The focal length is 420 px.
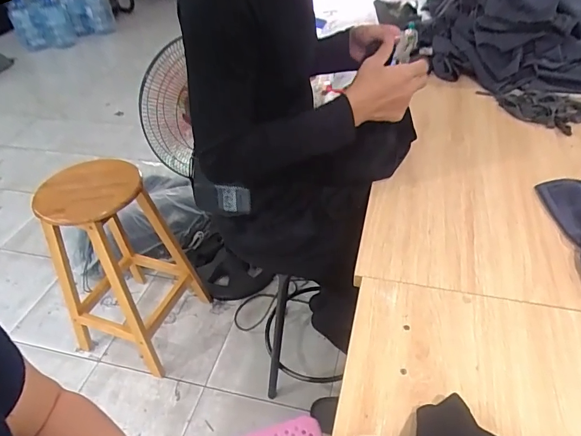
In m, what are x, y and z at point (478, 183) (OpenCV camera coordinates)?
(0.358, -0.067, 0.806)

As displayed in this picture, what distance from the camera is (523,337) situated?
21.55 inches

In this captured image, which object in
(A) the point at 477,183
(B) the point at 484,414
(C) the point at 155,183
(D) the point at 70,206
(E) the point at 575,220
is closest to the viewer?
(B) the point at 484,414

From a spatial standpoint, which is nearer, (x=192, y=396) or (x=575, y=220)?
(x=575, y=220)

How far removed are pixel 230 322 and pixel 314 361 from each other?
0.345 meters

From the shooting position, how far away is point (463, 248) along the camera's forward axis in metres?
0.675

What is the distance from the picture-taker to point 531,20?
1.006 m

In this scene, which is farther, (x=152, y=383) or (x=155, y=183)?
(x=155, y=183)

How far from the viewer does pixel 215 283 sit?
1.644 m

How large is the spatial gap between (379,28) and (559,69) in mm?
552

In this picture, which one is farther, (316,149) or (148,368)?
(148,368)

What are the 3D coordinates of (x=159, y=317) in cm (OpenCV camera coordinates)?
(-44.9, 34.0, 144.2)

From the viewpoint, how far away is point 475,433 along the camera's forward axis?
1.404ft

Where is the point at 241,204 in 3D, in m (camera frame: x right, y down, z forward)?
(-0.093, -0.025, 0.798)

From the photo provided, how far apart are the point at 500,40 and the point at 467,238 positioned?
0.655m

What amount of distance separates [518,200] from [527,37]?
51.5cm

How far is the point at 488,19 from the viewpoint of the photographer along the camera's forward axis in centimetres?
107.1

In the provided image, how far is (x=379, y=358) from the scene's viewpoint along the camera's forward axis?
0.540 meters

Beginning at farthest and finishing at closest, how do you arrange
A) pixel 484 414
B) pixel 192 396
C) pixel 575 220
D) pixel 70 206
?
pixel 192 396 → pixel 70 206 → pixel 575 220 → pixel 484 414

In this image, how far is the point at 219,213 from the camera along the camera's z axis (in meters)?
0.840

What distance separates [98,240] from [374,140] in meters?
0.736

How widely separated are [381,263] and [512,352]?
214 mm

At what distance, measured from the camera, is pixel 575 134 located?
88.6cm
